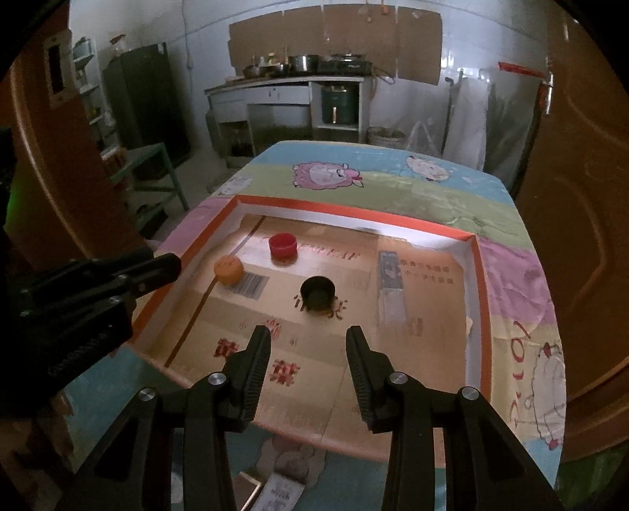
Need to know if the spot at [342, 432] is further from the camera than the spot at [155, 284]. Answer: Yes.
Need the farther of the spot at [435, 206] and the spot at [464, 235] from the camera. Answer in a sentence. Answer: The spot at [435, 206] is deeper.
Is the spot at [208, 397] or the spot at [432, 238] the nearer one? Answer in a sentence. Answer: The spot at [208, 397] is nearer.
